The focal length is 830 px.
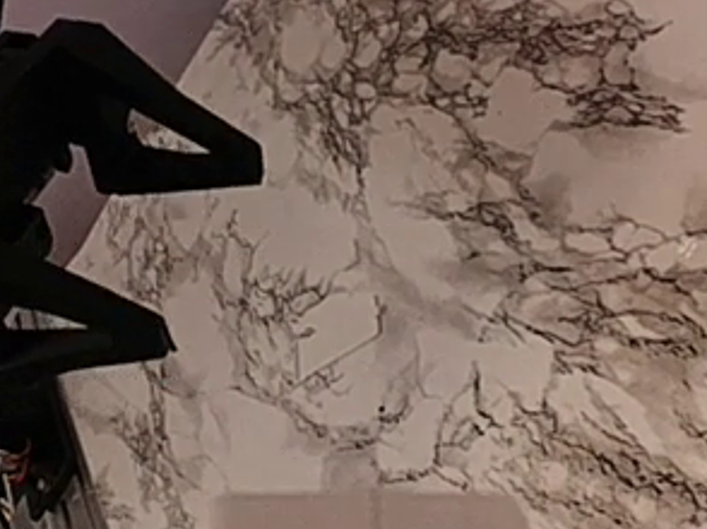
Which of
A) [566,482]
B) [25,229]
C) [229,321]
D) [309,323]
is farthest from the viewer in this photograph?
[229,321]

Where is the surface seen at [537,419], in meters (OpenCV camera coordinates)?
(0.072, 0.062, 0.321)

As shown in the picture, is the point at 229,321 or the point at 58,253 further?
the point at 58,253

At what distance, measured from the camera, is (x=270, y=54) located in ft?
2.101

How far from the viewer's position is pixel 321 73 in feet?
1.842

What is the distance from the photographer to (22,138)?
258mm

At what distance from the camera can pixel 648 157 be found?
0.327 m

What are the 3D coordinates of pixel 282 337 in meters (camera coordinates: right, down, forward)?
(-0.040, 0.042, 0.473)

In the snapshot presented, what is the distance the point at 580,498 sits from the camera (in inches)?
11.49

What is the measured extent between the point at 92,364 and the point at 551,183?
0.220 m

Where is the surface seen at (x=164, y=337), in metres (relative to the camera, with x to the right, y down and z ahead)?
(-0.051, 0.020, 0.220)

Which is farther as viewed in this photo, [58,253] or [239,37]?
[58,253]

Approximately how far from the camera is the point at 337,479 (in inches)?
15.48

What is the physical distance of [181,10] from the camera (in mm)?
798

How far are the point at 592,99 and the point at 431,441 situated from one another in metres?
0.169

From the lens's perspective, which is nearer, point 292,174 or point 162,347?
point 162,347

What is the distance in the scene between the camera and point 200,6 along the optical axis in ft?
2.639

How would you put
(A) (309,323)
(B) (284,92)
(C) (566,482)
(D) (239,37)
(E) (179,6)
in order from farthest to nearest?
1. (E) (179,6)
2. (D) (239,37)
3. (B) (284,92)
4. (A) (309,323)
5. (C) (566,482)

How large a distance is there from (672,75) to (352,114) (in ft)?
0.746

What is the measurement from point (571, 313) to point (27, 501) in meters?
0.502

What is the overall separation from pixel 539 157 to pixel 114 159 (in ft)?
0.633

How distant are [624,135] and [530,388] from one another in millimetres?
114

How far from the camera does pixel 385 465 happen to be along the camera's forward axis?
374mm
